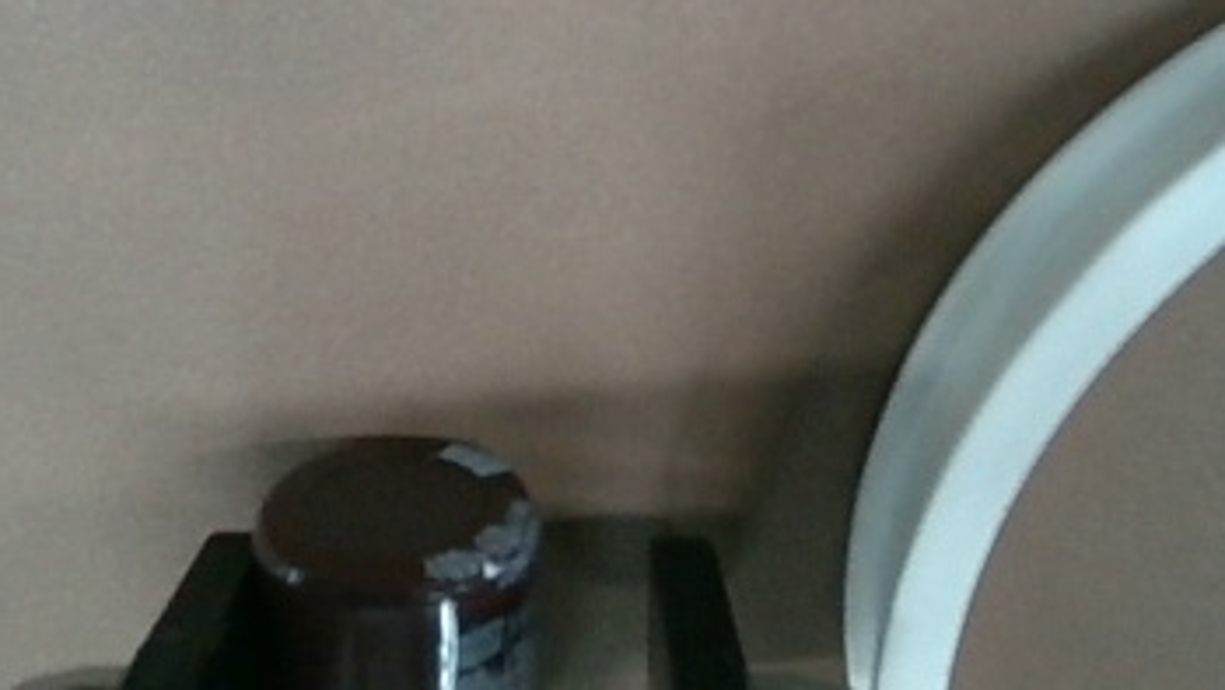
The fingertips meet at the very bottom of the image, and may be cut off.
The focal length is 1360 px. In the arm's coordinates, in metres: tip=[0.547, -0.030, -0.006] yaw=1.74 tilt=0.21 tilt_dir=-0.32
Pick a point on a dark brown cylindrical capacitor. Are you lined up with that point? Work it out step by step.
Dark brown cylindrical capacitor: at (393, 541)
Spot straight below the gripper: (454, 657)
Error right in the image ≈ -0.003 m
Error up in the image ≈ 0.027 m
Image right, in the arm's axes = (cos(yaw), sin(yaw)) = (cos(1.74), sin(1.74)) = (-0.168, 0.986)
Image up, in the arm's axes = (-sin(yaw), cos(yaw)) = (-0.986, -0.168)
Move = error right × image right + error up × image up = -0.003 × (-0.168, 0.986) + 0.027 × (-0.986, -0.168) = (-0.026, -0.007) m
Goal = tip + move = (0.547, -0.030) + (-0.026, -0.007) = (0.521, -0.037) m
Distance to move = √((-0.026)² + (-0.007)²) = 0.027 m
Lined up (within 0.02 m)? 0.027 ≥ 0.02, so no
